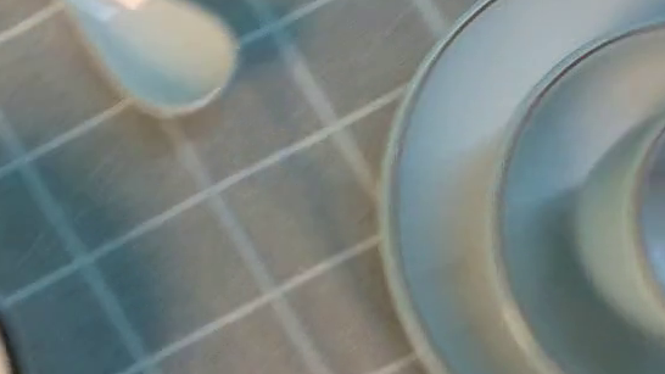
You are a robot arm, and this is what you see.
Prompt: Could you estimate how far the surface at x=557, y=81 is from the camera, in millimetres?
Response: 321 mm from the camera.

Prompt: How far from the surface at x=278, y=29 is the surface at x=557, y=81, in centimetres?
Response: ~9.4 cm

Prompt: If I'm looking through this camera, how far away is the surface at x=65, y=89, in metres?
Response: Maybe 0.352 m.

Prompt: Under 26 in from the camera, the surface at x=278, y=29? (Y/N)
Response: Y.

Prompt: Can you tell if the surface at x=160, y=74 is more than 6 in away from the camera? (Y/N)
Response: Y.

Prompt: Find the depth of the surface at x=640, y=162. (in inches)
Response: 11.1 in.

